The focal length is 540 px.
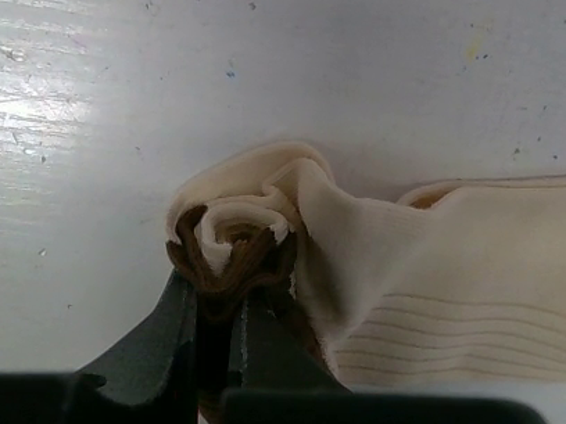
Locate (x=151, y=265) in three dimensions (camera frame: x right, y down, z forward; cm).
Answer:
(-3.9, 1.6, 15.9)

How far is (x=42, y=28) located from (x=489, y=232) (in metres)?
0.14

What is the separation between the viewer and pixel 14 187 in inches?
5.56

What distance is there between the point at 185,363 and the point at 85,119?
0.260 feet

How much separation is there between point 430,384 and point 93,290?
0.403ft

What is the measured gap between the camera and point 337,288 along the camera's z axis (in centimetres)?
16.6

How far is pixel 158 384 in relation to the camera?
0.235 ft

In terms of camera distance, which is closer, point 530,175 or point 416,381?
point 530,175

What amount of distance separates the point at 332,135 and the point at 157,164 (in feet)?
0.16

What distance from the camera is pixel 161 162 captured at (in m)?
0.15

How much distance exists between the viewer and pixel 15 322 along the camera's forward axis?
0.16 meters

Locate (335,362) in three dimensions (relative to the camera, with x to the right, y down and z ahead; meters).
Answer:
(0.017, 0.051, 0.185)

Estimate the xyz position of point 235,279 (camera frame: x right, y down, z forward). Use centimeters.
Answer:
(-1.2, 1.7, 13.4)

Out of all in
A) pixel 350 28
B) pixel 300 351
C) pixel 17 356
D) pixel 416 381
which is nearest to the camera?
pixel 300 351

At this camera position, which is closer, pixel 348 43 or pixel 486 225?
pixel 348 43

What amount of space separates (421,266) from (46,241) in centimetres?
11.3

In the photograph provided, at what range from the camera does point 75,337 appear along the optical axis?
6.50 inches

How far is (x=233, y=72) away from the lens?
13.9 cm

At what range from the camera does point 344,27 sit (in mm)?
139

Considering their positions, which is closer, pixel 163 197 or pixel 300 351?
pixel 300 351

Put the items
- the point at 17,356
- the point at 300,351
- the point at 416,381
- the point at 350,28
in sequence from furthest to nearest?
the point at 416,381 > the point at 17,356 > the point at 350,28 > the point at 300,351

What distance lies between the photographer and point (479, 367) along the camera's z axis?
199 millimetres

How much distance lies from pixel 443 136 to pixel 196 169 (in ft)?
0.23
